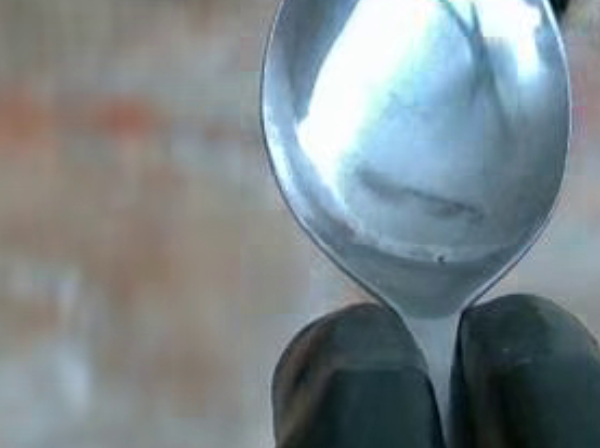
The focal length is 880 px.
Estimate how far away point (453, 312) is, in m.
0.109
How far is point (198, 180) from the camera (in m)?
0.479
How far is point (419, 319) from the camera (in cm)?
10.7
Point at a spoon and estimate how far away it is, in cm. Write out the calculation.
Location: (414, 100)
Edge pixels: (262, 77), (548, 213)
Apparent span = √((548 − 262)² + (213 − 77)²) = 317 px
True span ≈ 4.1 cm
Distance = focal length × true span / apparent span = 880 × 4.1 / 317 = 11.4 cm
